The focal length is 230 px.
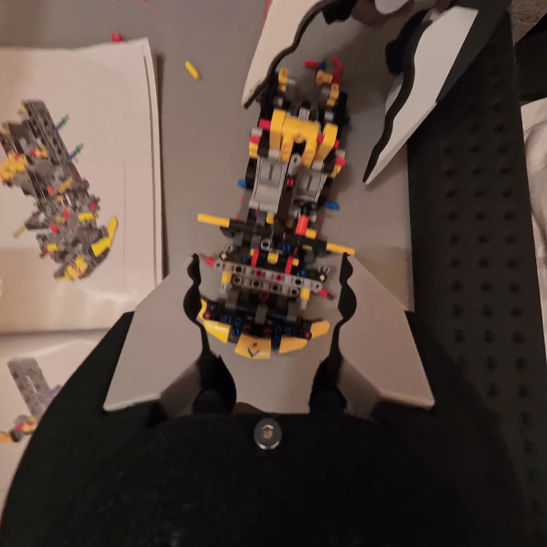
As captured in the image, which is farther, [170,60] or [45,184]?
[170,60]

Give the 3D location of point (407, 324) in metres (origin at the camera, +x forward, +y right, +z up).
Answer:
(0.082, 0.048, -0.018)

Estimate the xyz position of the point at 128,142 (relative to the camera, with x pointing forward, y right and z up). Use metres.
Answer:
(0.207, -0.131, 0.118)

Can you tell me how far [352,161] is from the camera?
22.7 cm

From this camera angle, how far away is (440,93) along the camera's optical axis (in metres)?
0.148

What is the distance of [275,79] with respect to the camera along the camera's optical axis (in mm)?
200

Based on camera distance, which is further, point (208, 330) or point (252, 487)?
point (208, 330)

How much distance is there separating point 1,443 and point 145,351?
20.1cm

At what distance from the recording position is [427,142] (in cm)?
21.8

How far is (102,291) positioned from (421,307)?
0.914 feet

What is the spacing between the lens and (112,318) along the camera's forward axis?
189mm

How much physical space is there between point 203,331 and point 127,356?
2.3cm

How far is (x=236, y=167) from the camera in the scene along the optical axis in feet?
0.708

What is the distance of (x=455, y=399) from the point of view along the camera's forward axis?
6.0cm

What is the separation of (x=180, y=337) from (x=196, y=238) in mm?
145

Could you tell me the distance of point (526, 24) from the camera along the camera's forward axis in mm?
817

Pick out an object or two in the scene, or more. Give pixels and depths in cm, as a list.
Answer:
- open instruction booklet [89,118]: 20.6 cm
- yellow pin [192,70]: 21.6 cm
- black pegboard [473,266]: 20.1 cm

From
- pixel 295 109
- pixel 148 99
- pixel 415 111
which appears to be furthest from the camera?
pixel 148 99
